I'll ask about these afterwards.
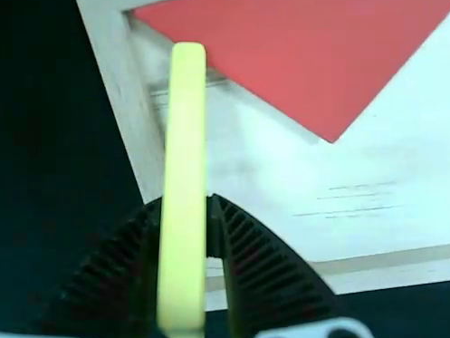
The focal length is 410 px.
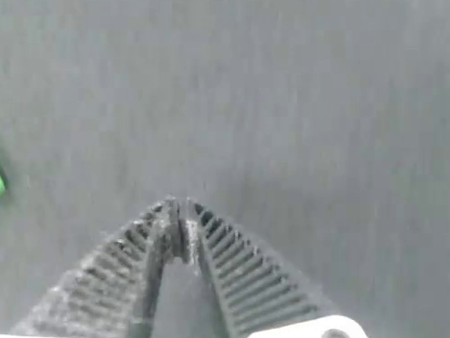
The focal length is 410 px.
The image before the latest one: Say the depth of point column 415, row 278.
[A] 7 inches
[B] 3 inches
A
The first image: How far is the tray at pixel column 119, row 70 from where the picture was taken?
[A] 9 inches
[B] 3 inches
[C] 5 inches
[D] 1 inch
C
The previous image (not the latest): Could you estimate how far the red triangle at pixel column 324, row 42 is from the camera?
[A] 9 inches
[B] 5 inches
B
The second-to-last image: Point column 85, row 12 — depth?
5 inches
